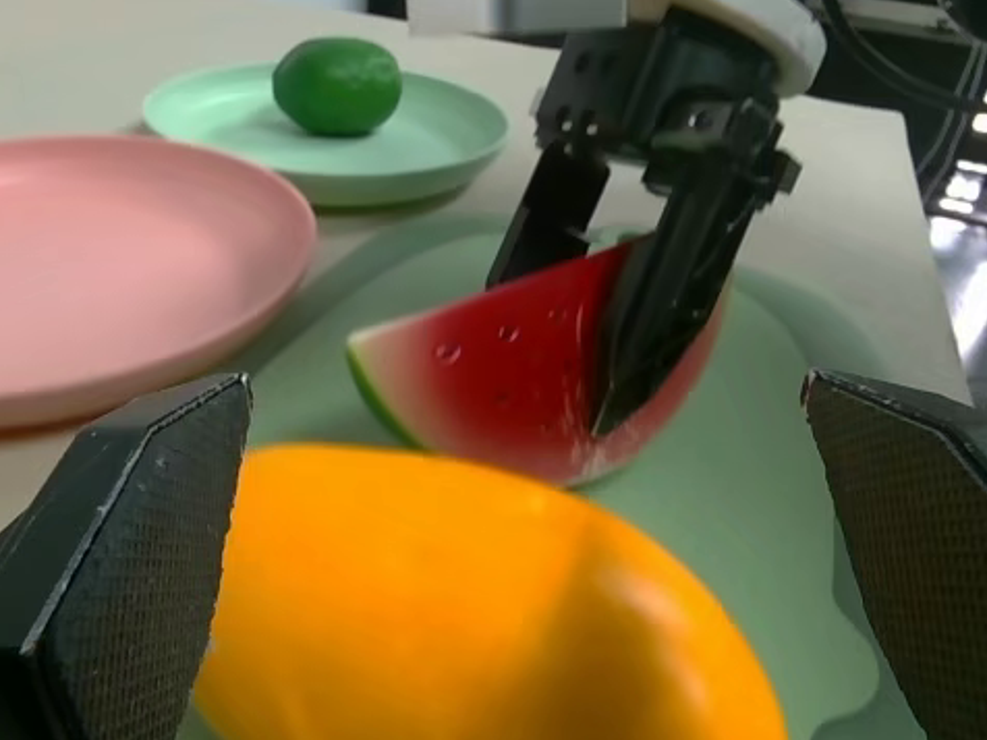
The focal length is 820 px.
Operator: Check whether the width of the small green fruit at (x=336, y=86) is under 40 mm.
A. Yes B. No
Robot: B
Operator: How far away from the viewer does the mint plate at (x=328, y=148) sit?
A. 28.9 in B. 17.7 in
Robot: B
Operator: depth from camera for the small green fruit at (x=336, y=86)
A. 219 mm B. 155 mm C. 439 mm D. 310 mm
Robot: C
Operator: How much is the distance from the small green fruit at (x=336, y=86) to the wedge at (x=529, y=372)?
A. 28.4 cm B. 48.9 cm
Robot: A
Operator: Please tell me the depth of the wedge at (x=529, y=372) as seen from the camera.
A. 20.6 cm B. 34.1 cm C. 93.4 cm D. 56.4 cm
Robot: A
